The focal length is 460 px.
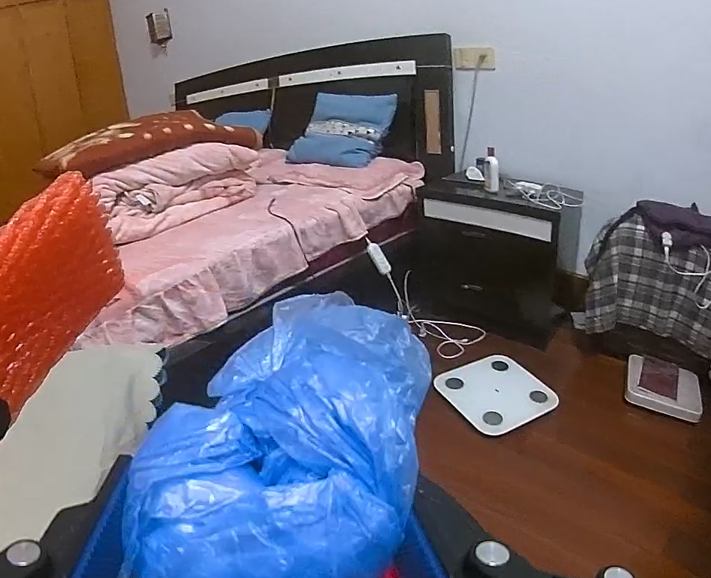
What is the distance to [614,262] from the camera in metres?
1.239

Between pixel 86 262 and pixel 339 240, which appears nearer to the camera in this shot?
pixel 86 262

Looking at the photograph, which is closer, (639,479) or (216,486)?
(216,486)

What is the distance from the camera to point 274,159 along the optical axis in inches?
78.48

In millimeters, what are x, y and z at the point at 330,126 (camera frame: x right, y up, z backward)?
(-79, 664, -1810)

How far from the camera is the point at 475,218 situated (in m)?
1.420

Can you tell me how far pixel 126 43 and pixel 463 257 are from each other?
3054 mm

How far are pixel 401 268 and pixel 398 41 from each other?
3.080ft

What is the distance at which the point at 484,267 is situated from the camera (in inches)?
57.41

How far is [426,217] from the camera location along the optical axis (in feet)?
5.057

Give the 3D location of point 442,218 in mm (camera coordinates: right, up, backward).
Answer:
(292, 233, -1497)

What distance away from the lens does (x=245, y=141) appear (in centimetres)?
149.7

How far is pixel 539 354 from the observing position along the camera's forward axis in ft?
4.603

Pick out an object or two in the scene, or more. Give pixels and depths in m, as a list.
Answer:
- white square scale [496, 396]: 1.201 m
- crumpled blue plastic bag [281, 460]: 0.089 m

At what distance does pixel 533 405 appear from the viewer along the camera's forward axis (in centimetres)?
115.8

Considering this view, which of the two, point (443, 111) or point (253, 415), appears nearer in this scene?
point (253, 415)

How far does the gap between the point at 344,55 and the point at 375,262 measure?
102.7 cm

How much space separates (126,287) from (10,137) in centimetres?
268.6
